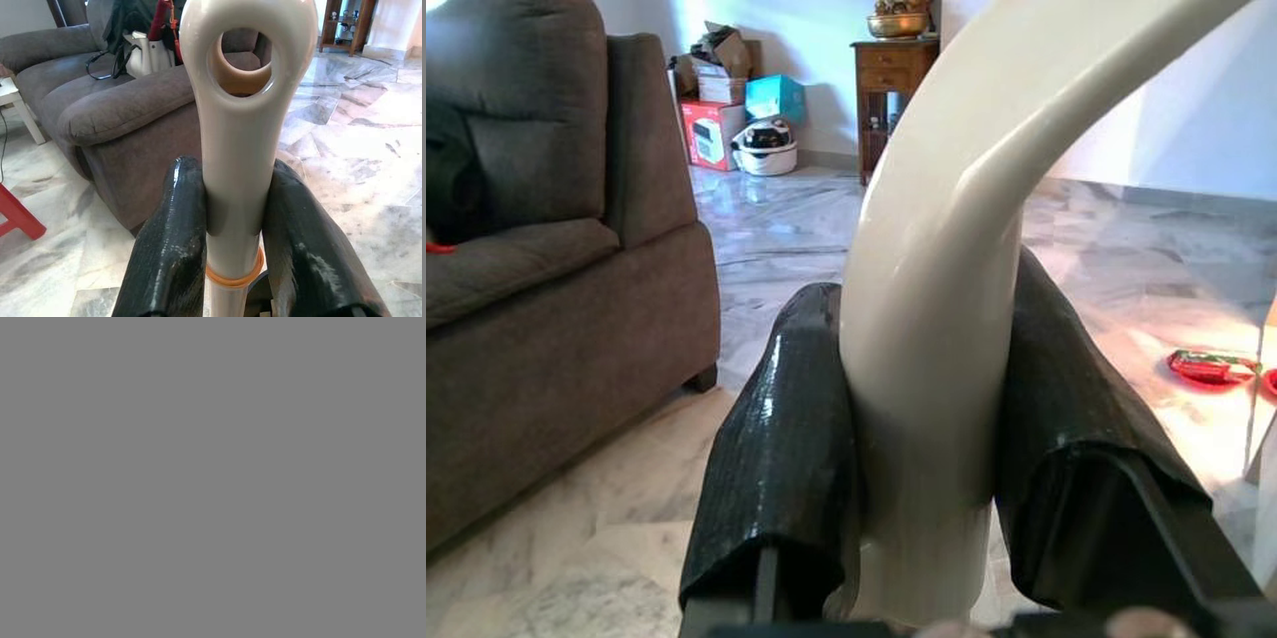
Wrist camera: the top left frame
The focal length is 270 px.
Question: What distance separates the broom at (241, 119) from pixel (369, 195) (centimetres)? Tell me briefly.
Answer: As the crow flies, the broom at (241, 119) to pixel (369, 195) is 119.5 cm.

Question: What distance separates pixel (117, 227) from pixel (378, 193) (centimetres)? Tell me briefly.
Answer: As the crow flies, pixel (117, 227) to pixel (378, 193) is 104.6 cm.

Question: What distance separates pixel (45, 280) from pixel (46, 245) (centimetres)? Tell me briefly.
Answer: As the crow flies, pixel (45, 280) to pixel (46, 245) is 15.5 cm.

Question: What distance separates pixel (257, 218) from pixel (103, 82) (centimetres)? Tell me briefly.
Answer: As the crow flies, pixel (257, 218) to pixel (103, 82) is 115.6 cm.

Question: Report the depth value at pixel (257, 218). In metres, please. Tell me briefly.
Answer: The z-distance from the camera to pixel (257, 218) is 0.085 m.

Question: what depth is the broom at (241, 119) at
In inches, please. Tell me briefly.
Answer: The z-distance from the camera to the broom at (241, 119) is 2.5 in.

